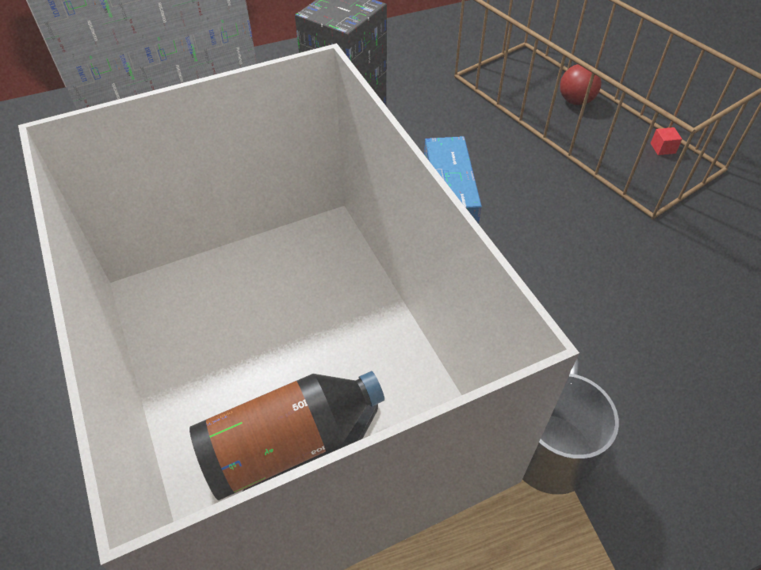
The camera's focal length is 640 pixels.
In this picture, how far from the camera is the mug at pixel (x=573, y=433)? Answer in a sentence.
The distance from the camera to the mug at pixel (x=573, y=433) is 0.60 m.

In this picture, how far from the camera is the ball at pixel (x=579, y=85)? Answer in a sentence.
The range from the camera to the ball at pixel (x=579, y=85) is 0.89 m.

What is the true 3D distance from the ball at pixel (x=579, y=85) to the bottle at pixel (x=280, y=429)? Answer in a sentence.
The bottle at pixel (x=280, y=429) lies at a distance from the ball at pixel (x=579, y=85) of about 0.65 m.

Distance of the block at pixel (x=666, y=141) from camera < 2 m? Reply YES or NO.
YES.

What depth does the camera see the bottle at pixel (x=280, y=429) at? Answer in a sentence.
The range from the camera to the bottle at pixel (x=280, y=429) is 0.53 m.

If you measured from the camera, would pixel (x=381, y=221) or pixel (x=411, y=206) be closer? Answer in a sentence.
In this photo, of pixel (x=381, y=221) and pixel (x=411, y=206), the one closer to the camera is pixel (x=411, y=206).

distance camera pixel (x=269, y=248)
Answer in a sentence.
In camera coordinates, pixel (x=269, y=248) has a depth of 0.75 m.

